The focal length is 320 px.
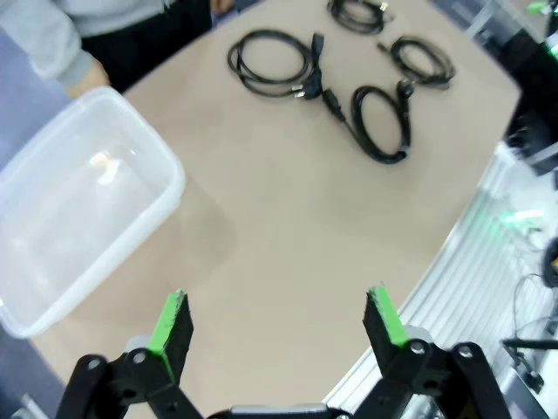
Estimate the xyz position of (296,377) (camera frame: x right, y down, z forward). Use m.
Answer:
(0.028, 0.243, 0.431)

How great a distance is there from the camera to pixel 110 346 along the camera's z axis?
40.0cm

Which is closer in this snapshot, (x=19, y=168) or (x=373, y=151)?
(x=19, y=168)

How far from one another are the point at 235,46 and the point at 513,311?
3.065 feet

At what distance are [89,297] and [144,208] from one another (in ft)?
0.541

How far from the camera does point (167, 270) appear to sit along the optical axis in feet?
1.447

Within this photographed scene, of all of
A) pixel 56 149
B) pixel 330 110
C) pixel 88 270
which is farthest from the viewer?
pixel 330 110

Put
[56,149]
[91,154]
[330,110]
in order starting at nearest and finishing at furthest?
[56,149] < [91,154] < [330,110]

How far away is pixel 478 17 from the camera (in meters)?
1.261

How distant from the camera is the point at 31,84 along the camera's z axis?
1.388 metres

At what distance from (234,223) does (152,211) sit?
0.476 ft

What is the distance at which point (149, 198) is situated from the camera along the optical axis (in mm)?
454

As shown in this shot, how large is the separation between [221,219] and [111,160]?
0.678 feet

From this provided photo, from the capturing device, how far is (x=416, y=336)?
0.100 metres

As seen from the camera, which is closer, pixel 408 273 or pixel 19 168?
pixel 19 168

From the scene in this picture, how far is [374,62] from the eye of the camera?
1.902 ft

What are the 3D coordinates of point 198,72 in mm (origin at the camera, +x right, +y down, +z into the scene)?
(-145, -259, 520)

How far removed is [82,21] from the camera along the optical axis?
1.384 ft

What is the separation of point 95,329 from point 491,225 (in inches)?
35.49

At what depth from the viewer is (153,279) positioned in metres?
0.435

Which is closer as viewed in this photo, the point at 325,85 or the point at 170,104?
the point at 170,104

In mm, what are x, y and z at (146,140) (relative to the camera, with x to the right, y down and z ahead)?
(-172, -98, 383)

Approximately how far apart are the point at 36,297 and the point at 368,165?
1.932 feet
